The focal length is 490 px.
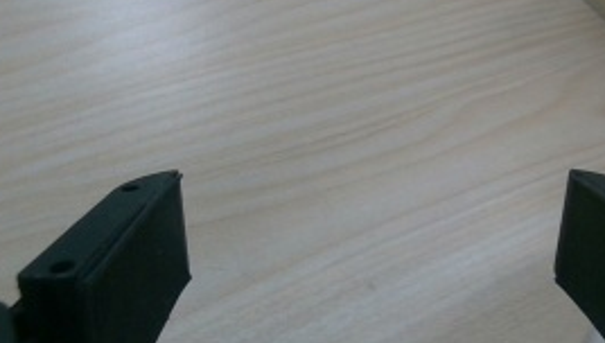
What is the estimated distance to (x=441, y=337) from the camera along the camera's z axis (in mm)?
150

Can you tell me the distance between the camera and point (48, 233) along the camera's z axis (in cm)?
16.2

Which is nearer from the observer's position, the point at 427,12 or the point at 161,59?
the point at 161,59

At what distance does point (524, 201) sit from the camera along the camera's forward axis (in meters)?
0.183

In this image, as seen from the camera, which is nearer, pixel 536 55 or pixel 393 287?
pixel 393 287

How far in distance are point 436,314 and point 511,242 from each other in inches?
1.66

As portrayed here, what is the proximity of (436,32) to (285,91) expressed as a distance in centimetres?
8.9

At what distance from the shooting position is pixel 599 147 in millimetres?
203

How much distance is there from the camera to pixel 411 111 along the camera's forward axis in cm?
20.7

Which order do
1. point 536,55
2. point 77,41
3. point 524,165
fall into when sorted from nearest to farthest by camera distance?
point 524,165
point 77,41
point 536,55

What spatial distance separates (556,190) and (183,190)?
5.63 inches

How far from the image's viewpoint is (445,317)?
0.154m

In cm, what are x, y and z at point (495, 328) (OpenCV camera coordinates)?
(6.2, 5.0, 15.3)

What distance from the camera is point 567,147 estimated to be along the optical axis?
0.662 feet

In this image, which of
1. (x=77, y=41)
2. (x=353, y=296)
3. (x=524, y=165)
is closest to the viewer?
(x=353, y=296)

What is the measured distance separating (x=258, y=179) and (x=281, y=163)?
11 mm

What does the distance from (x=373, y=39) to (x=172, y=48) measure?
0.093 metres

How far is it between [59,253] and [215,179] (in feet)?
0.360

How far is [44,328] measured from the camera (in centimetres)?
6.6

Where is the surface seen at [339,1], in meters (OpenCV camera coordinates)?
(0.019, -0.088, 0.249)

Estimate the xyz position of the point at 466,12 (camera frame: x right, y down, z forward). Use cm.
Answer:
(8.7, -8.5, 25.4)

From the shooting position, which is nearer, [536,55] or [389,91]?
[389,91]

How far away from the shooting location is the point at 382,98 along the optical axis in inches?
8.28
